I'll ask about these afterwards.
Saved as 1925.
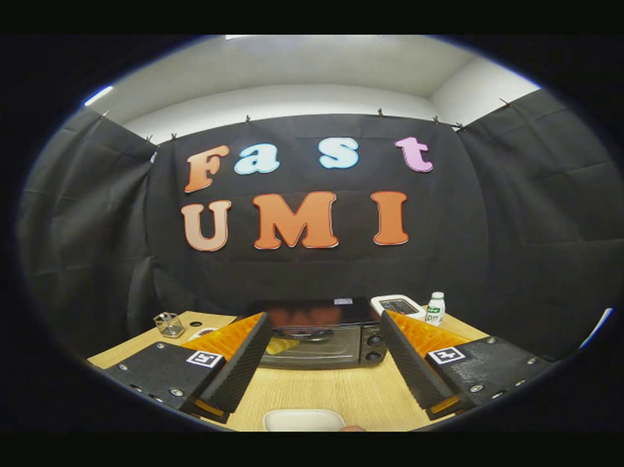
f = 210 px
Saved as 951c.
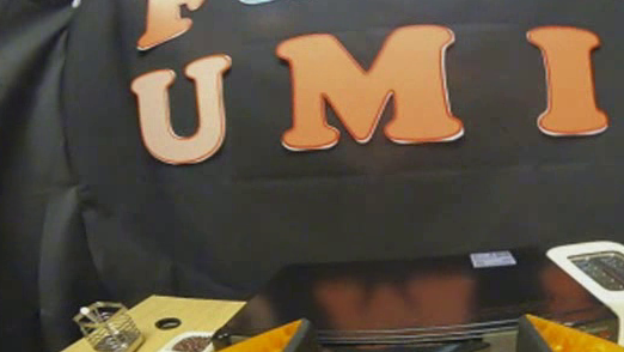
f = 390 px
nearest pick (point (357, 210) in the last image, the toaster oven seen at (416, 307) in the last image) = The toaster oven seen at (416, 307) in the last image
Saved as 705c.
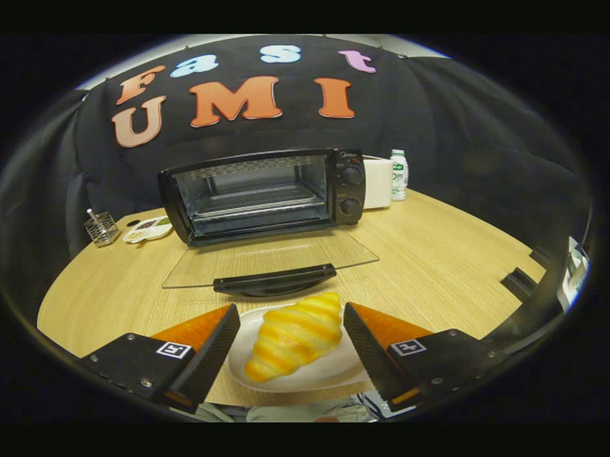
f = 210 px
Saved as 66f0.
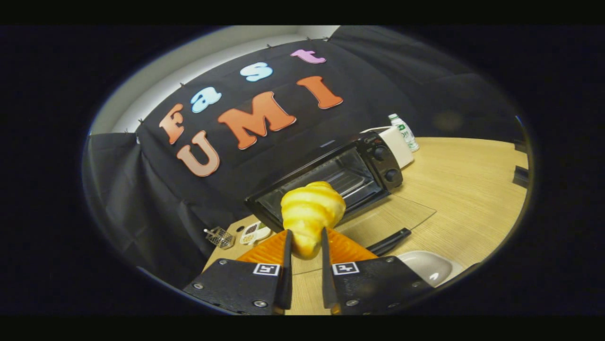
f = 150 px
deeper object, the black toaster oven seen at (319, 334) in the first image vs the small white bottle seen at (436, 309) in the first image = The small white bottle
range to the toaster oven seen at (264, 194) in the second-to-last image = 511 millimeters
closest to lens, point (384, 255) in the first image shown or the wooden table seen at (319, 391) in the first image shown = The wooden table seen at (319, 391) in the first image shown
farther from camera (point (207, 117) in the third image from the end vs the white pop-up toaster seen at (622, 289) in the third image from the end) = Point (207, 117) in the third image from the end
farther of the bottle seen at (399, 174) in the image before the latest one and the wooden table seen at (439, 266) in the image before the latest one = The bottle
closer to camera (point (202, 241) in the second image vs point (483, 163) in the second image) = Point (483, 163) in the second image
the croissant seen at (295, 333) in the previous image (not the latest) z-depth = 152 millimeters
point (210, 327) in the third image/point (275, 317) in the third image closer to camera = Point (210, 327) in the third image
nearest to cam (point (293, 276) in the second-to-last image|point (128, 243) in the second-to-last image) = Point (293, 276) in the second-to-last image
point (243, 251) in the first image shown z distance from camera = 941 millimeters
